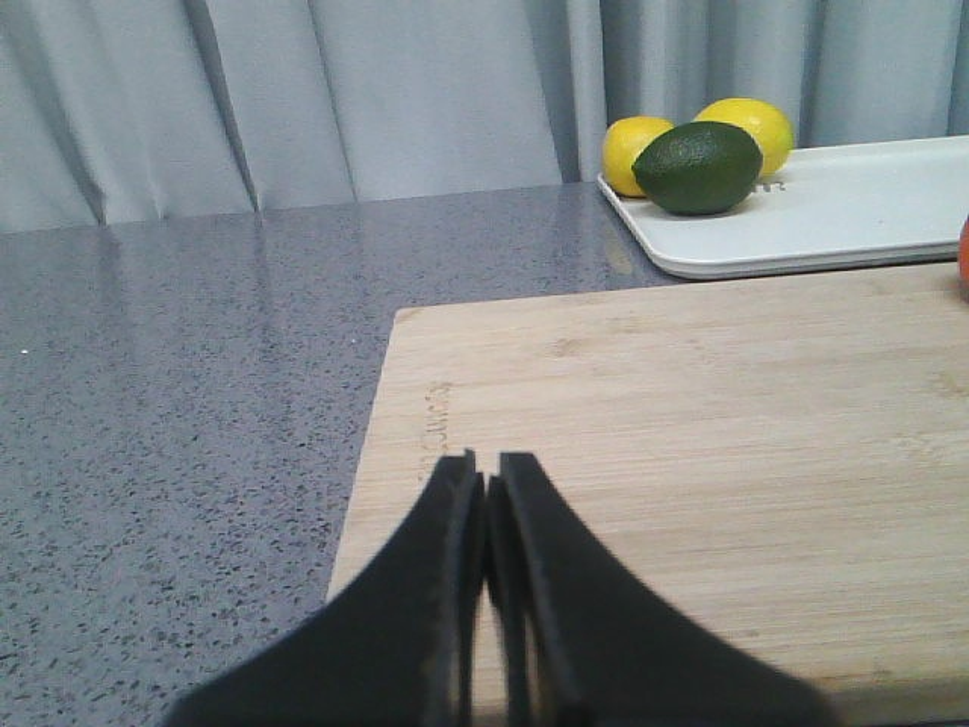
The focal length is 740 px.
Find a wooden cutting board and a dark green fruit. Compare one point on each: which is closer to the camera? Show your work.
Wooden cutting board: pixel (759, 438), depth ≈ 24.8 cm
Dark green fruit: pixel (701, 167), depth ≈ 50.6 cm
Compare the depths: 24.8 < 50.6
Answer: wooden cutting board
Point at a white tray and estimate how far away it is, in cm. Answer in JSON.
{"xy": [883, 203], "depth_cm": 53.1}
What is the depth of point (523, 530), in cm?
8.8
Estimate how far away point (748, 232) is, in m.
0.497
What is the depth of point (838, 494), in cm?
21.9
